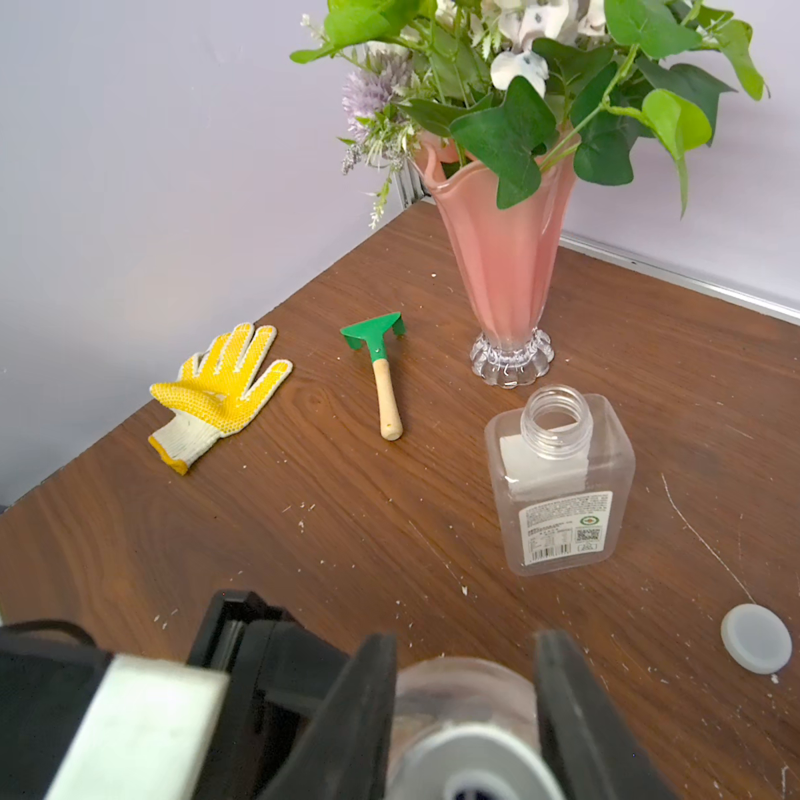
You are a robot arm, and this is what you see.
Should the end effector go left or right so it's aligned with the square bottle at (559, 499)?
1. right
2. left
1

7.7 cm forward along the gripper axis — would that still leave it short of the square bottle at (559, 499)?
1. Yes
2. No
1

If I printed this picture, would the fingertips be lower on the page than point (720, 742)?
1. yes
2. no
2

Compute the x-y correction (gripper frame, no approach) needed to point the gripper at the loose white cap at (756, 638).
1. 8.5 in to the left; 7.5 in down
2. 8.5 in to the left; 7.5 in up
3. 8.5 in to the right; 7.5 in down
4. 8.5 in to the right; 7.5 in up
3

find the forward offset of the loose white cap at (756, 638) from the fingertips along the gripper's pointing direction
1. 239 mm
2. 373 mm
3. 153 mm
3

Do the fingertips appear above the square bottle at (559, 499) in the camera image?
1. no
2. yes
1

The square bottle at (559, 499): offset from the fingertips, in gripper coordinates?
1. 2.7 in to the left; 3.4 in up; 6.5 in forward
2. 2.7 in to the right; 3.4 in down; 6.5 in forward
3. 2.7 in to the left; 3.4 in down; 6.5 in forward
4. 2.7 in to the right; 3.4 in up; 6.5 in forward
2

